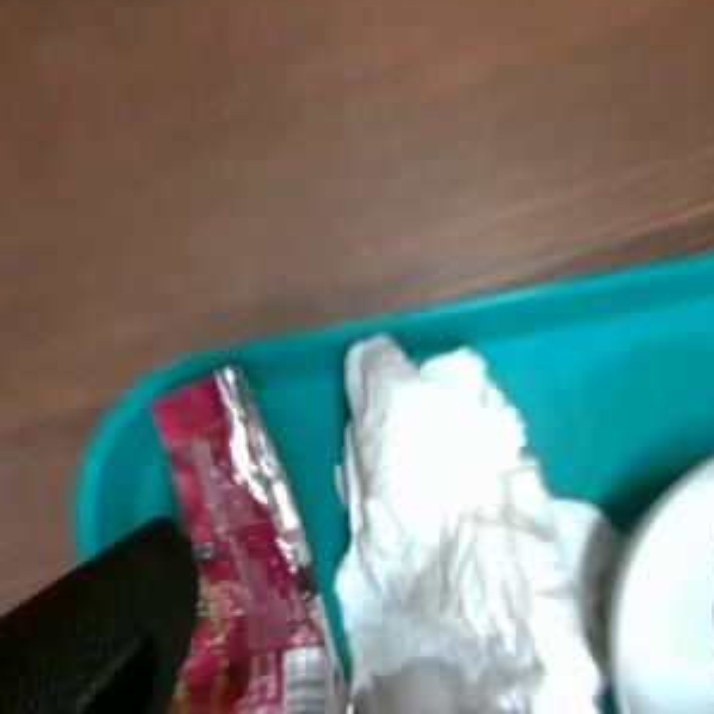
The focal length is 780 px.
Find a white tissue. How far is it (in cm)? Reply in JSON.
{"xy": [476, 567], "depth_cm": 23.3}
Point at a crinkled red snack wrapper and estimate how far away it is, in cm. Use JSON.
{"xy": [259, 669], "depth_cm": 23.6}
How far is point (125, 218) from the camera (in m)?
0.274
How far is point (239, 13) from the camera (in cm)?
29.5
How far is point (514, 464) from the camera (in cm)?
24.7
